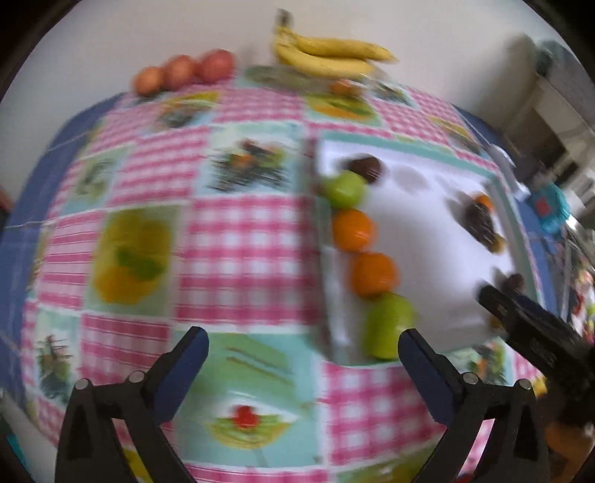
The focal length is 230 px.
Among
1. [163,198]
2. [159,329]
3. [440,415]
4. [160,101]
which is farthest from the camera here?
[160,101]

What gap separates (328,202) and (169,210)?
0.502ft

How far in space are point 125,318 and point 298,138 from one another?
10.32 inches

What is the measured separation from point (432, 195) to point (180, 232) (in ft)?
0.898

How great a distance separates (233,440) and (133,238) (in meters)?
0.202

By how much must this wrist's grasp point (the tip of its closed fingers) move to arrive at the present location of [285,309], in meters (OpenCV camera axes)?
(-0.012, 0.002, 0.043)

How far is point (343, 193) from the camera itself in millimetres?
171

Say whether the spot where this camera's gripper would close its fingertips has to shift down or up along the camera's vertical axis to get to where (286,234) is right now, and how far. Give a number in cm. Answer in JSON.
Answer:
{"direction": "up", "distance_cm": 5.8}

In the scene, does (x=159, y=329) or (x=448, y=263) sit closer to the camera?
(x=159, y=329)

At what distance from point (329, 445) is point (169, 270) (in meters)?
0.195

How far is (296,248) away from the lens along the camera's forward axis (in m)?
0.193

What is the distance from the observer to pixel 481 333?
0.579ft

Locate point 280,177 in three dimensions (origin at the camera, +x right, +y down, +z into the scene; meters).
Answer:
(-0.021, -0.085, 0.219)

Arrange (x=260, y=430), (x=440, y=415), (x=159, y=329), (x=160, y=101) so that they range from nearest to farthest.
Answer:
(x=440, y=415) → (x=260, y=430) → (x=159, y=329) → (x=160, y=101)

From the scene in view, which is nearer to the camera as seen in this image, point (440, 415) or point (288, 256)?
point (440, 415)

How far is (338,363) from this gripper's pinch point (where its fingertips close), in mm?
42

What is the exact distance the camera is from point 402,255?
197mm

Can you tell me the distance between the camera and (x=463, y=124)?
0.335 meters

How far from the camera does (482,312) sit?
0.184 metres

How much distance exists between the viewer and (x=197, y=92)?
277mm

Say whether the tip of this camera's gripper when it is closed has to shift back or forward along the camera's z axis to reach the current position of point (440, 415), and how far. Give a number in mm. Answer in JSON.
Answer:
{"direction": "back", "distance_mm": 74}

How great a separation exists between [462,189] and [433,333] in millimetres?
203

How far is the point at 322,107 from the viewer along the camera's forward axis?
0.268 meters

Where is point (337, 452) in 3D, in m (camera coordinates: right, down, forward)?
(0.029, 0.149, 0.130)

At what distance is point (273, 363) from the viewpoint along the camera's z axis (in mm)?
157

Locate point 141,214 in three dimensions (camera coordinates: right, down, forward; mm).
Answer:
(-165, -49, 190)

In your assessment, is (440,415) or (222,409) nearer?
(440,415)
